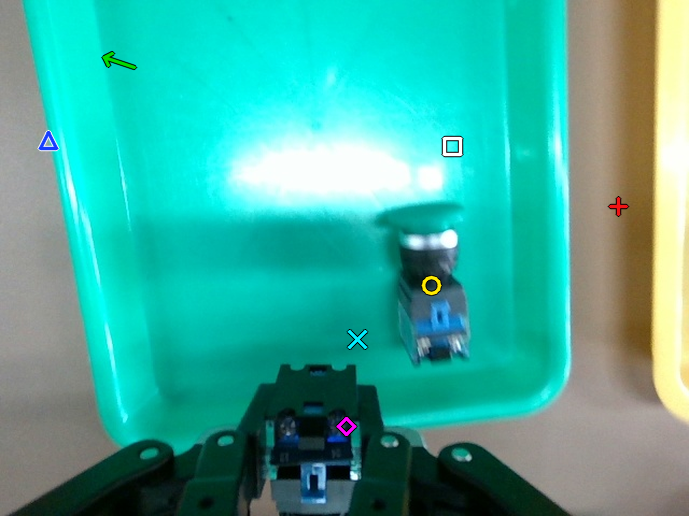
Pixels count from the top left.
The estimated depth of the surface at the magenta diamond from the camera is 124 millimetres.
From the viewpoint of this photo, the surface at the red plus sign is 242 millimetres away.
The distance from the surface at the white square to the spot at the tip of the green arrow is 189 millimetres.
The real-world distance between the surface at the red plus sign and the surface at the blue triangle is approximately 318 millimetres.
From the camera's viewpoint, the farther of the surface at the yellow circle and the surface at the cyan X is the surface at the cyan X.
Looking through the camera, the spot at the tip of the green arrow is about 213 millimetres away.
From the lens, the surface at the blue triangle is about 217 millimetres away.
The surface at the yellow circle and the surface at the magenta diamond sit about 102 millimetres from each other.
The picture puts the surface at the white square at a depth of 232 millimetres.
